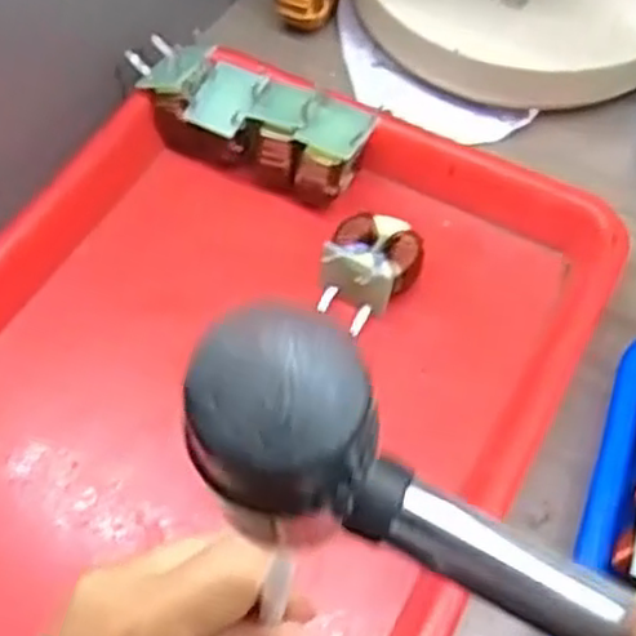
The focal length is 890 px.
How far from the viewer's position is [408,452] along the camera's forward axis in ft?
1.22

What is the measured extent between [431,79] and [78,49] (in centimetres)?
18.6

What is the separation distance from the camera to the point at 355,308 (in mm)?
409

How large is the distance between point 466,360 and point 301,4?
0.23 m

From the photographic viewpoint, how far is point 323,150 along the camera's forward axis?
1.357 feet

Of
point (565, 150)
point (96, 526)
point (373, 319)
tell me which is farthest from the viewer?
point (565, 150)

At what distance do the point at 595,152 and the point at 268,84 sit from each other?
175mm

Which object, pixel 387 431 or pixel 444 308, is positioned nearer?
pixel 387 431

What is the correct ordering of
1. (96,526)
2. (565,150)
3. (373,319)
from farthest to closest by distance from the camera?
(565,150) > (373,319) > (96,526)

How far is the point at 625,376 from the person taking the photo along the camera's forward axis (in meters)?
0.37

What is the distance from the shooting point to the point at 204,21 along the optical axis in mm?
515

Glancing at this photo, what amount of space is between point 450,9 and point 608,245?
156 millimetres

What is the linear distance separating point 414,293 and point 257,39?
0.657ft

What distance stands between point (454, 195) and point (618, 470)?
0.16m

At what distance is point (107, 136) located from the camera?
433 mm

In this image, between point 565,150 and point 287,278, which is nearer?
point 287,278

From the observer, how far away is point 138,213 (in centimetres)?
43.0

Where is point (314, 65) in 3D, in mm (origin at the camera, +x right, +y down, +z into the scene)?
(-2, -148, 518)

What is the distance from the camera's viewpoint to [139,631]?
23.4 centimetres

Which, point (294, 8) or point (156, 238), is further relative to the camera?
point (294, 8)

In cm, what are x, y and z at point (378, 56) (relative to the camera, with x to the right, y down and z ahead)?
(3.4, -14.9, 50.3)

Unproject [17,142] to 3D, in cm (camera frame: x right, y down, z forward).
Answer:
(-14.2, -8.3, 41.8)

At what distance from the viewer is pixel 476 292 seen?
1.389 feet
